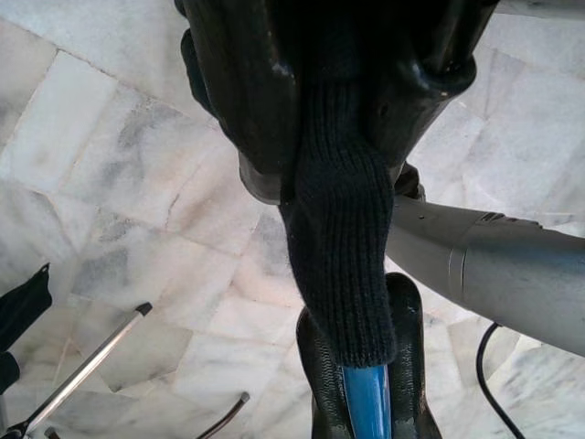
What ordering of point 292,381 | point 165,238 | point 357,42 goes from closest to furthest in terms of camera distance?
point 357,42
point 165,238
point 292,381

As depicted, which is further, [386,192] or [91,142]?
[91,142]

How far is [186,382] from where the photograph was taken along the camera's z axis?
1105 millimetres

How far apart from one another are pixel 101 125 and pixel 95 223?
0.228 m

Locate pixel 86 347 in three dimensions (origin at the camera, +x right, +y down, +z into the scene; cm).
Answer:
(-55.8, 32.9, 98.4)

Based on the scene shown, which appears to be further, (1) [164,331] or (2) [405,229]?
(1) [164,331]

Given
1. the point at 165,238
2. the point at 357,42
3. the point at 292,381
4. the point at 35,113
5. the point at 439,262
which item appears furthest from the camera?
the point at 292,381

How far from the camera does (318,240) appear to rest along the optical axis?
6.2 cm

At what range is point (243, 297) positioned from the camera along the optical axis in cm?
100.4

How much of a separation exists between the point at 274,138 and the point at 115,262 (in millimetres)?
935

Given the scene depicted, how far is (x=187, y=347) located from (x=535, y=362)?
119.3 cm

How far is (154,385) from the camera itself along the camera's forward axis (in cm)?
108.7

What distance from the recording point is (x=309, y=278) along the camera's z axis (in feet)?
0.211

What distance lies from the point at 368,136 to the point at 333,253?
0.023 metres

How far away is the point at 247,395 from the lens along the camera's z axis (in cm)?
116.7

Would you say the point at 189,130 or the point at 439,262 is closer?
the point at 439,262

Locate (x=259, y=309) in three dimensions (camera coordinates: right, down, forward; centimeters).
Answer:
(-9.4, 23.5, 103.3)

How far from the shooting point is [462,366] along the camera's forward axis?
1.240m

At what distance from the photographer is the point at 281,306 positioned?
1041 millimetres

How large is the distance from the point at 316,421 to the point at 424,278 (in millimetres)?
253

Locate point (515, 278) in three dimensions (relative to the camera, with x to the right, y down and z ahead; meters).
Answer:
(0.159, 0.037, 0.260)

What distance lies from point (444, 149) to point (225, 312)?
715 millimetres

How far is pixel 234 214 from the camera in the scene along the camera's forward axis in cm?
89.7
